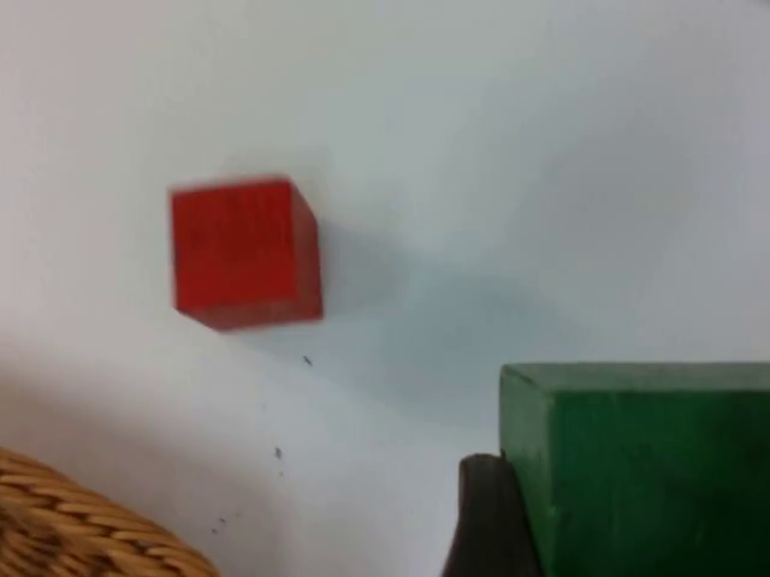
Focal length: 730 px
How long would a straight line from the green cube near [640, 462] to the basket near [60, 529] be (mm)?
234
